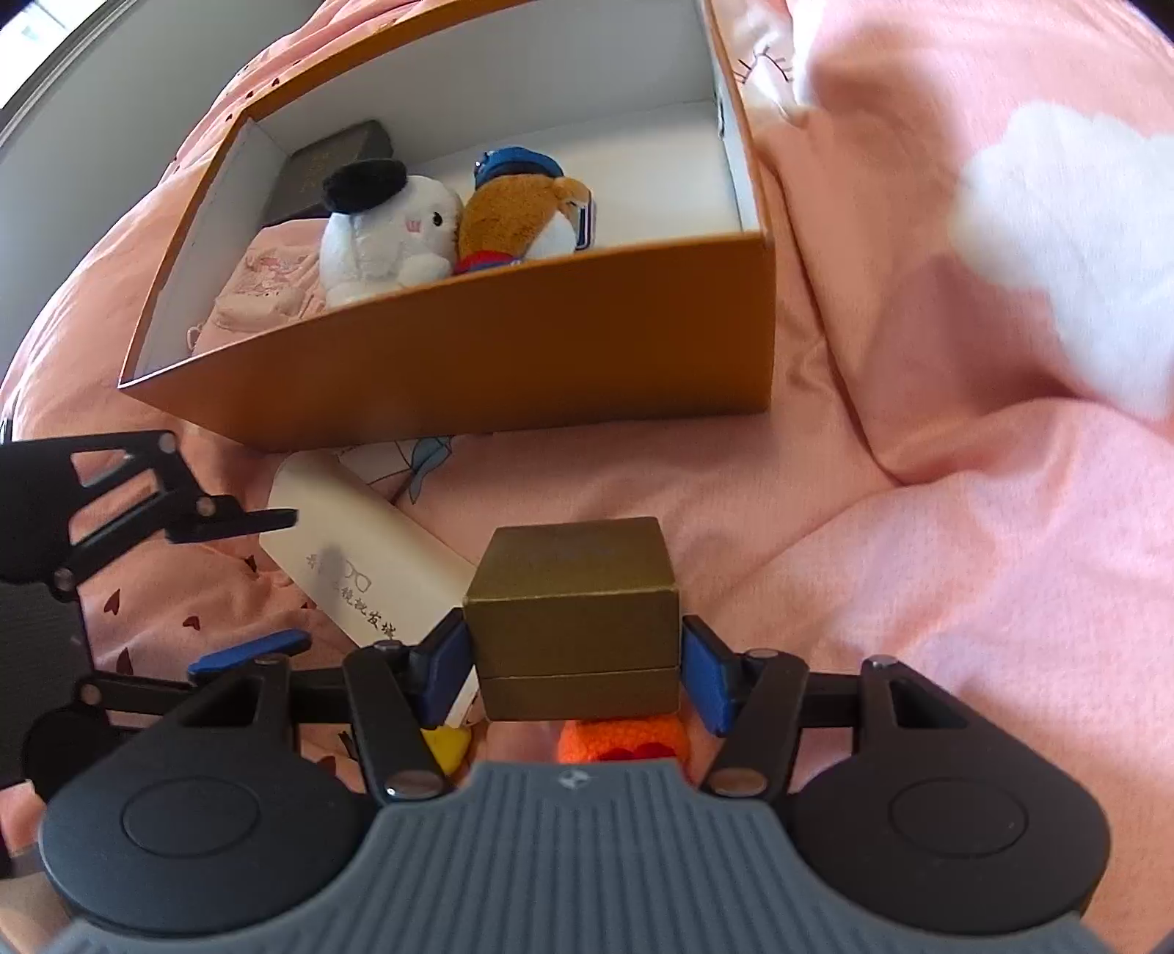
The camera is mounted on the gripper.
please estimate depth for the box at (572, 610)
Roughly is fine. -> The box at (572, 610) sits about 120 mm away.
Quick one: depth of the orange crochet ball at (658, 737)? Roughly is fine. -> 154 mm or so.
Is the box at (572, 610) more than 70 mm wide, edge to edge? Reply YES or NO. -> NO.
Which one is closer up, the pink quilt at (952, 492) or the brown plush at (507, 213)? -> I'd say the pink quilt.
